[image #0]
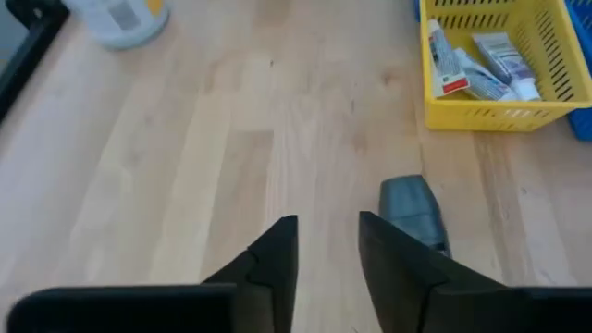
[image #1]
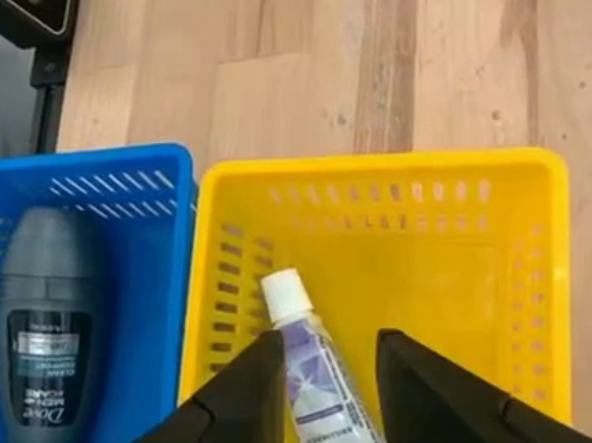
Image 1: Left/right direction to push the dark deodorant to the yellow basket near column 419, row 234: right.
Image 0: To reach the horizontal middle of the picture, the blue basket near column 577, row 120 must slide left.
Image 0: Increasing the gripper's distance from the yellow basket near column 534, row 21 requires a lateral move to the left.
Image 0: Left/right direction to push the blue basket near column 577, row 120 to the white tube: left.
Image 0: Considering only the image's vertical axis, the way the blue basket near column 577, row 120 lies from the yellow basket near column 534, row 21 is down.
